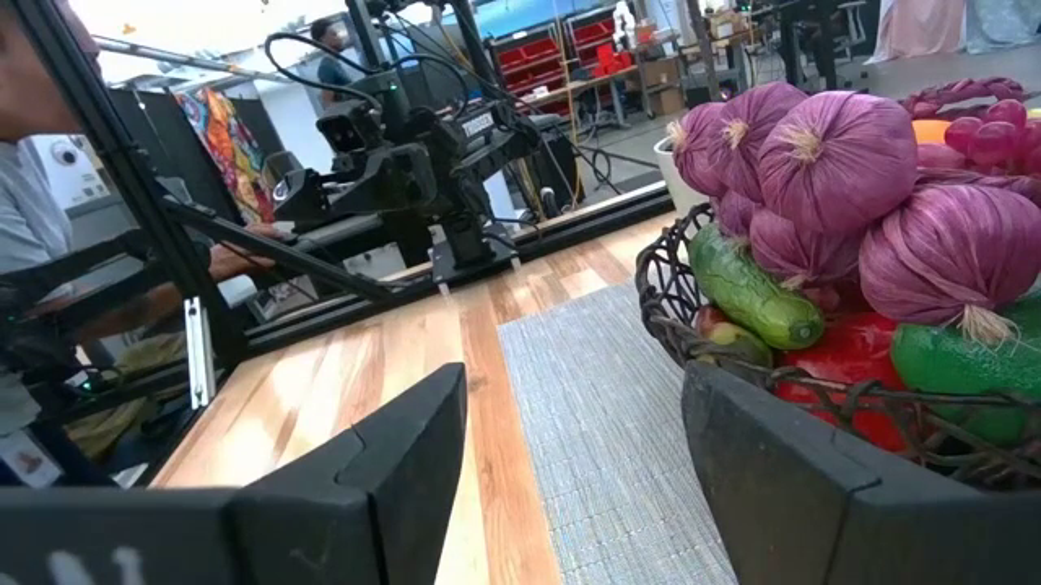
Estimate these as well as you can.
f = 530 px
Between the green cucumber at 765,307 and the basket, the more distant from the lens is the green cucumber.
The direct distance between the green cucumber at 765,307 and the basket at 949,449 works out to 9.0 centimeters.
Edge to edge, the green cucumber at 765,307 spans 2.8 centimeters.
